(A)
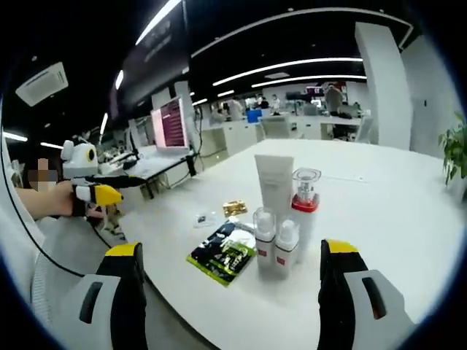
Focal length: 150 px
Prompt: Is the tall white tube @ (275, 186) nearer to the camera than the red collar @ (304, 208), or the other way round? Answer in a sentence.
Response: The nearer to the camera, of the red collar @ (304, 208) and the tall white tube @ (275, 186), is the red collar.

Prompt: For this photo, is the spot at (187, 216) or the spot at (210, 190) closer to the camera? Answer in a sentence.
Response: Of the spot at (187, 216) and the spot at (210, 190), the shallower in depth is the spot at (187, 216).

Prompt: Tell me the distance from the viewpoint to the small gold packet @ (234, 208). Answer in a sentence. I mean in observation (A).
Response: Along the camera's viewing axis, the small gold packet @ (234, 208) is 44.4 centimetres out.

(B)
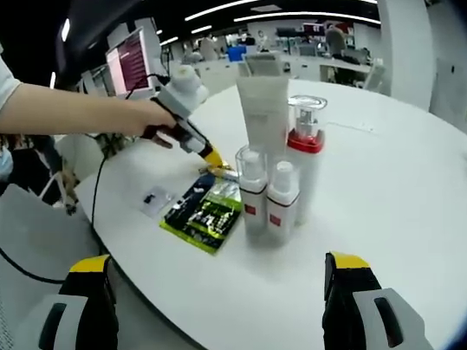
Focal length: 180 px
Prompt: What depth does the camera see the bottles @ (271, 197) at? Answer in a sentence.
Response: The bottles @ (271, 197) have a depth from the camera of 18.1 centimetres.

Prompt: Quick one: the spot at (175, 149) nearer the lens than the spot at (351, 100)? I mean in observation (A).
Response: Yes.

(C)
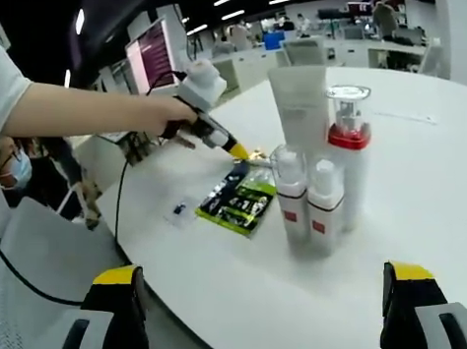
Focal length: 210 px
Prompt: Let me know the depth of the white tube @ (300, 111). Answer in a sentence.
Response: As far as I can tell, the white tube @ (300, 111) is 18.8 centimetres from the camera.

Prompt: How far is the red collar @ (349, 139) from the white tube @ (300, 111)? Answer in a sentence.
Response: Measured in 3D, the distance from the red collar @ (349, 139) to the white tube @ (300, 111) is 5.5 centimetres.

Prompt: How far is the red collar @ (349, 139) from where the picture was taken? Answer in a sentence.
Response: From where the picture was taken, the red collar @ (349, 139) is about 15.9 centimetres away.

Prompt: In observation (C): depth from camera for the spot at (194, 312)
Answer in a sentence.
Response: Looking through the camera, the spot at (194, 312) is about 20.3 centimetres away.

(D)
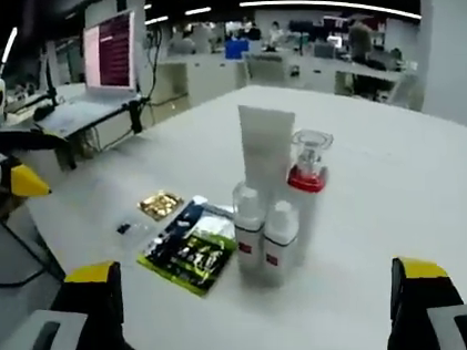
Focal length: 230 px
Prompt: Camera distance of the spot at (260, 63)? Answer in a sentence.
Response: In this image, the depth of the spot at (260, 63) is roughly 199.9 centimetres.

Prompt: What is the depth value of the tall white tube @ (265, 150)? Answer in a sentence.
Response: From the lens, the tall white tube @ (265, 150) is about 24.2 centimetres away.

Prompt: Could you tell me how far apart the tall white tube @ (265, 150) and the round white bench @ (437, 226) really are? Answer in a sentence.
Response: distance from the tall white tube @ (265, 150) to the round white bench @ (437, 226) is roughly 34.3 centimetres

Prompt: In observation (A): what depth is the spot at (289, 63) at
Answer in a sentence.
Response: From where the picture was taken, the spot at (289, 63) is about 351.8 centimetres away.

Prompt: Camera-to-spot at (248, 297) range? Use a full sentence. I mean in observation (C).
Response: The camera's distance to the spot at (248, 297) comes out to 20.3 centimetres.

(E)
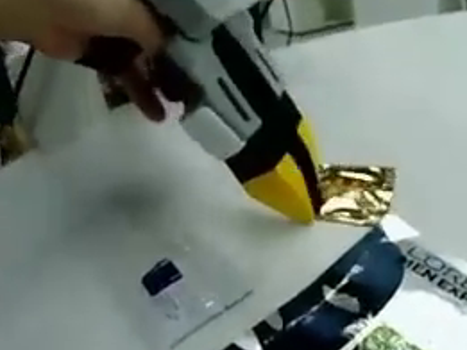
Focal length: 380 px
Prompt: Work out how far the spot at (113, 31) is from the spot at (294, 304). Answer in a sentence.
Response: The estimated distance from the spot at (294, 304) to the spot at (113, 31) is 16.6 centimetres.

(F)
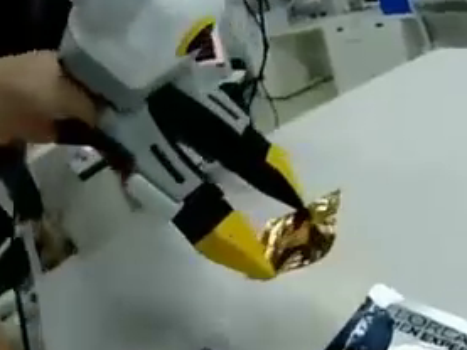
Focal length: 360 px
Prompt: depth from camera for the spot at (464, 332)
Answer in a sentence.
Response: The spot at (464, 332) lies at roughly 17.7 centimetres from the camera.

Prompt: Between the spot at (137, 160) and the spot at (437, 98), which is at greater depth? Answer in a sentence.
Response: Comparing the spot at (137, 160) with the spot at (437, 98), the object at greater depth is the spot at (437, 98).

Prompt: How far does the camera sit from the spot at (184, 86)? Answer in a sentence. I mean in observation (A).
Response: Seen from the camera, the spot at (184, 86) lies at a depth of 423.7 centimetres.

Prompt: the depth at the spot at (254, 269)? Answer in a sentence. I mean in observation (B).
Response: The distance from the camera to the spot at (254, 269) is 20.6 centimetres.

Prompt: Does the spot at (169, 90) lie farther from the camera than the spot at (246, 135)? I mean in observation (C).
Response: Yes.

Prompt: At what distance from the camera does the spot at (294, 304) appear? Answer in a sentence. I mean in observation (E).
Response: The spot at (294, 304) appears at a camera distance of 17.9 centimetres.

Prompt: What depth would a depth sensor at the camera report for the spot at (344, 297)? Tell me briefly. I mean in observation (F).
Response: The spot at (344, 297) sits 25.2 centimetres from the camera.

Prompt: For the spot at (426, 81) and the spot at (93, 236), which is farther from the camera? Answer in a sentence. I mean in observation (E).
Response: Checking the spot at (426, 81) against the spot at (93, 236), the farther from the camera turns out to be the spot at (426, 81).

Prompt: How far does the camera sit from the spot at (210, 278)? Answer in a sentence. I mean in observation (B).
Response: The estimated depth of the spot at (210, 278) from the camera is 20.2 centimetres.

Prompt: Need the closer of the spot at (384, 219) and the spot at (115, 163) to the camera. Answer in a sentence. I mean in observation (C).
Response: The spot at (384, 219) and the spot at (115, 163) differ in depth, and the closer of them is the spot at (384, 219).

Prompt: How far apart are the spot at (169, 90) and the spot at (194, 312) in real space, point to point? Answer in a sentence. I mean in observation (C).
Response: The Euclidean distance from the spot at (169, 90) to the spot at (194, 312) measures 60.1 centimetres.

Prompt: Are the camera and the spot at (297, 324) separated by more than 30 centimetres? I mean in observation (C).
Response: No.

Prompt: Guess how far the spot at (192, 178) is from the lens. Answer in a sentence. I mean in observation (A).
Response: Looking through the camera, the spot at (192, 178) is about 73.7 centimetres away.

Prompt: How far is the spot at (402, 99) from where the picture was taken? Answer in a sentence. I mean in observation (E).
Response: In camera coordinates, the spot at (402, 99) has a depth of 37.0 centimetres.

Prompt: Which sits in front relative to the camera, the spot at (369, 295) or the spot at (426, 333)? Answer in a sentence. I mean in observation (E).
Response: The nearer to the camera, of the spot at (369, 295) and the spot at (426, 333), is the spot at (426, 333).

